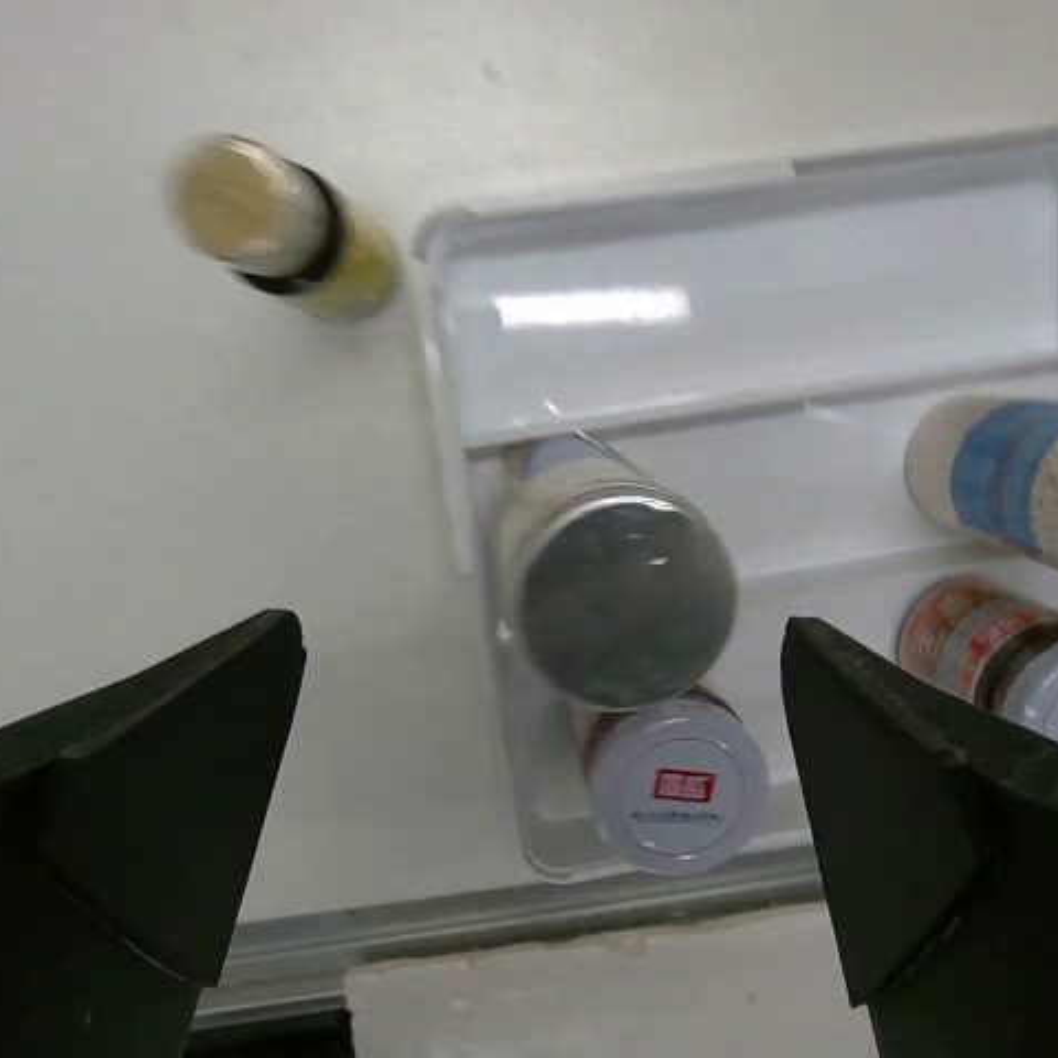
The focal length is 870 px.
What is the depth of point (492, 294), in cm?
34.1
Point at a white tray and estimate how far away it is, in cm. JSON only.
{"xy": [752, 329], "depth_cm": 35.5}
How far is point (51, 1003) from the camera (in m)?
0.081
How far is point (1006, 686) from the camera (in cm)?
31.4
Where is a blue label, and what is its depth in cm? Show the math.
Position in the image: (1003, 452)
Opposite edges: (982, 532), (1043, 402)
Span in the image = √((1043 - 982)² + (532 - 402)²) = 144 px
Real span ≈ 5.1 cm
Distance = focal length × real span / span in the image = 870 × 5.1 / 144 = 30.8 cm
